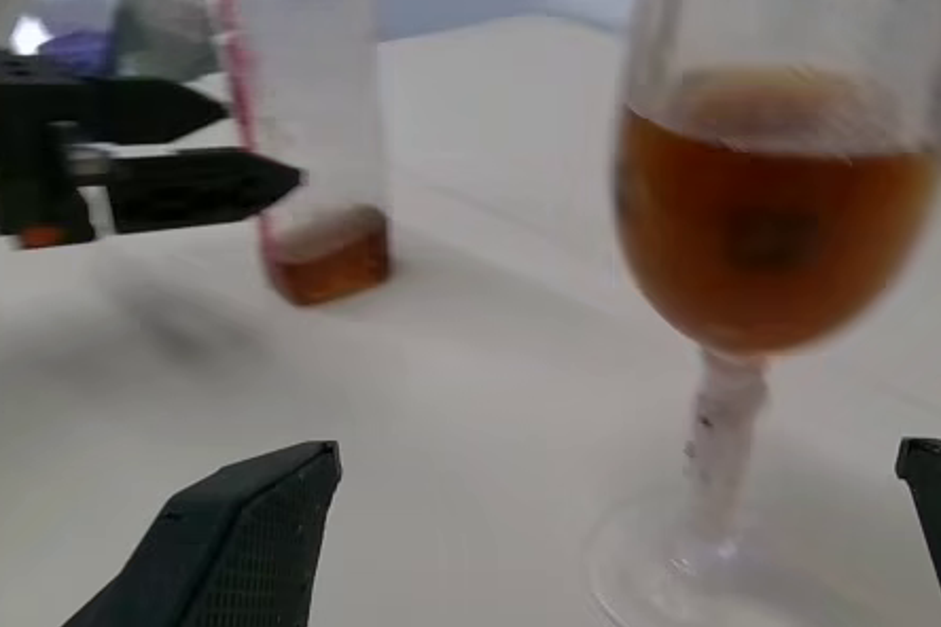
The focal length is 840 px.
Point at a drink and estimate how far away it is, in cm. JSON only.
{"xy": [770, 204], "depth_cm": 15.2}
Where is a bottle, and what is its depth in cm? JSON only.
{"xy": [299, 39], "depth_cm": 31.8}
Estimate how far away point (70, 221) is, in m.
0.29
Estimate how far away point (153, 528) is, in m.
0.07
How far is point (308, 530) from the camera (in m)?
0.09
